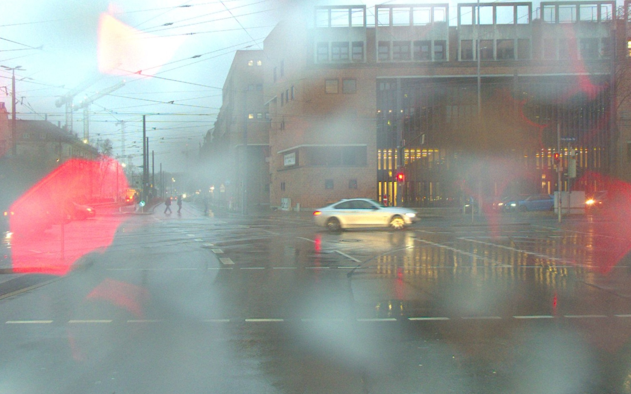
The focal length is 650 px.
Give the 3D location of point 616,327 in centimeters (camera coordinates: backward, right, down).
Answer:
(-757, 349, 145)

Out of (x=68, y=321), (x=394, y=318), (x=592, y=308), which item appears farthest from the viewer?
(x=592, y=308)

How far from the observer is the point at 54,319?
7.79 meters

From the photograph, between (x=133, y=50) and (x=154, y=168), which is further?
(x=154, y=168)

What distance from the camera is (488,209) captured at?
138ft

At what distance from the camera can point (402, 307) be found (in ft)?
29.1

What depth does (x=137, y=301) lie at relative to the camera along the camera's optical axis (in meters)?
9.35

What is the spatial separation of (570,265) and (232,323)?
32.1 ft

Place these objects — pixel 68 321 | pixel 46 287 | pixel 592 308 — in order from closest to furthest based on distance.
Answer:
pixel 68 321 → pixel 592 308 → pixel 46 287

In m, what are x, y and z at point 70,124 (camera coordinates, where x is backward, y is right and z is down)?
(-10.95, -4.15, -1.17)

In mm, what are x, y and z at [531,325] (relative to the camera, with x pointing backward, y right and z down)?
(-7812, 2582, 1466)

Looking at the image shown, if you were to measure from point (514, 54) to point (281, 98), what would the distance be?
1036 inches

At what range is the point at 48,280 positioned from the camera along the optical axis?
11.6 m

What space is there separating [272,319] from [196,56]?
14531mm

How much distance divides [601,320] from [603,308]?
96 centimetres

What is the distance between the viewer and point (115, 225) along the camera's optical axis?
5594 cm

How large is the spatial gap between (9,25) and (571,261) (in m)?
13.2

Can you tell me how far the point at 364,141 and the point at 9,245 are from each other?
2255 inches

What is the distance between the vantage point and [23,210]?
95.4 ft

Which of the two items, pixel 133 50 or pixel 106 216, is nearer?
pixel 133 50

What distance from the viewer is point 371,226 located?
28.0m

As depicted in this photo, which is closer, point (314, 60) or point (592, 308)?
point (592, 308)

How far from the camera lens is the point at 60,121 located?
1085 centimetres
